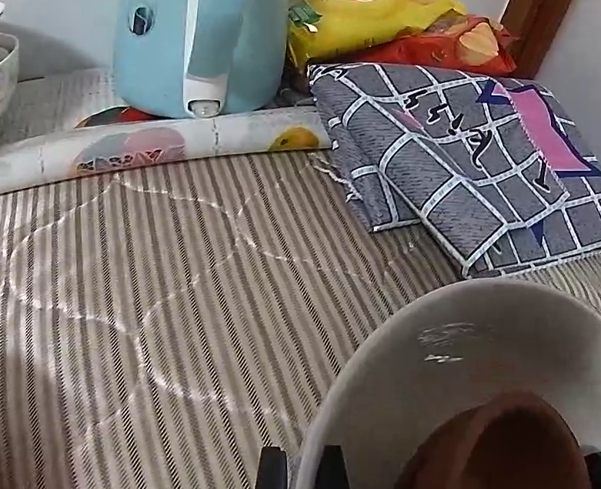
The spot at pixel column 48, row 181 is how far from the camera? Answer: It's roughly 0.296 m from the lens.
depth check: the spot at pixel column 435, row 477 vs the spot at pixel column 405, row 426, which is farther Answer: The spot at pixel column 405, row 426 is more distant.
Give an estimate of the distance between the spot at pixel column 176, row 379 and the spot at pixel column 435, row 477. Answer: About 0.164 m apart.
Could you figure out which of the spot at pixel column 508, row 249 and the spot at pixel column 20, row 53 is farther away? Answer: The spot at pixel column 20, row 53 is the more distant one.
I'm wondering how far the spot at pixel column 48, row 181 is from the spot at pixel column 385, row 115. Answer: The distance is about 0.233 m.
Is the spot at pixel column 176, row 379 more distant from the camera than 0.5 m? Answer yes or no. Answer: No.
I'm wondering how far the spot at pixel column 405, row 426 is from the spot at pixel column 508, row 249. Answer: Roughly 0.257 m in a straight line.
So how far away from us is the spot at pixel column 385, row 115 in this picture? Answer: Looks like 0.308 m.
